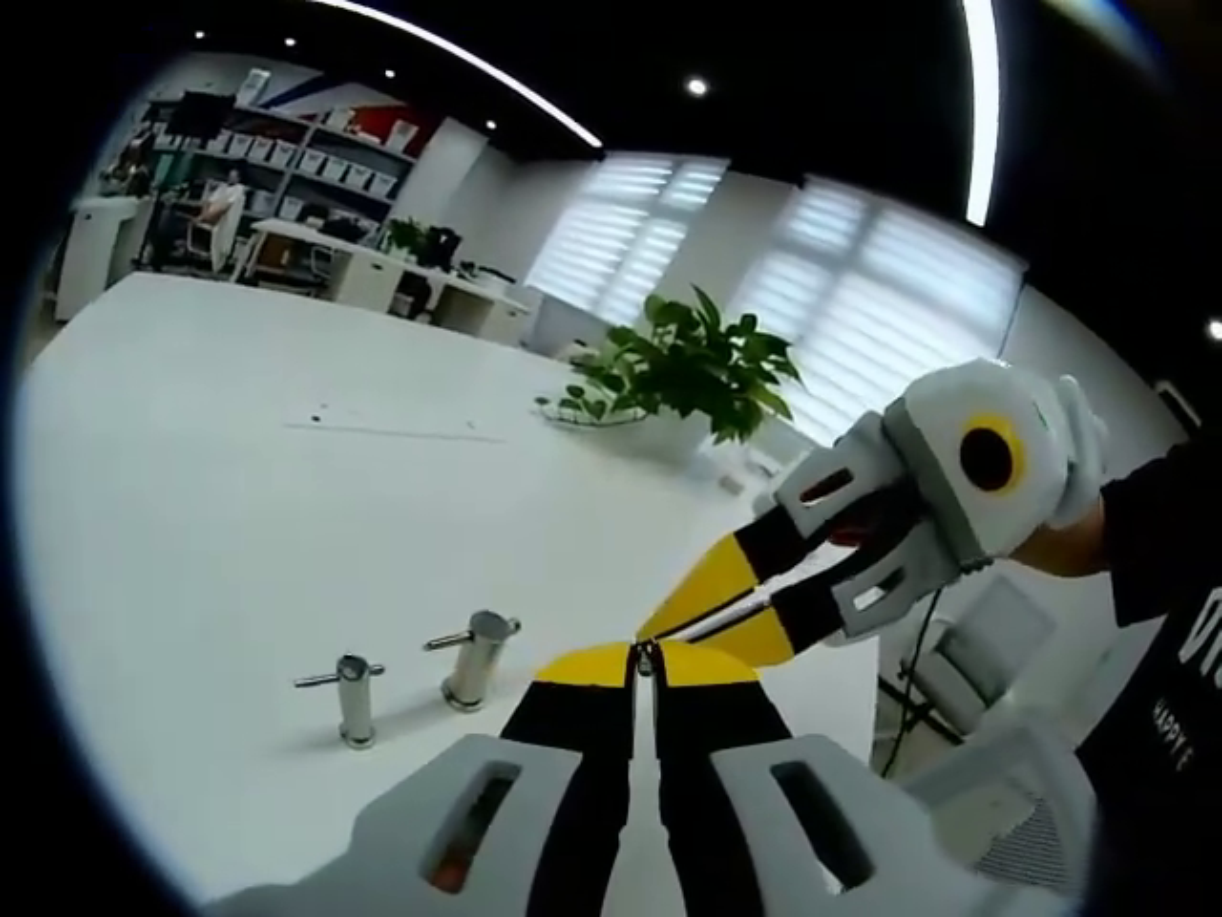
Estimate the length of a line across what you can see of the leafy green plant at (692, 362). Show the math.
Real size: about 41.4 cm
Edge pixels: (601, 351), (798, 375)
Apparent size = sqrt((798 - 601)^2 + (375 - 351)^2) = 198 px
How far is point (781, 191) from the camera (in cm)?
250.9
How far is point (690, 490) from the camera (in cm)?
76.6
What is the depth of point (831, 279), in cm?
230.1
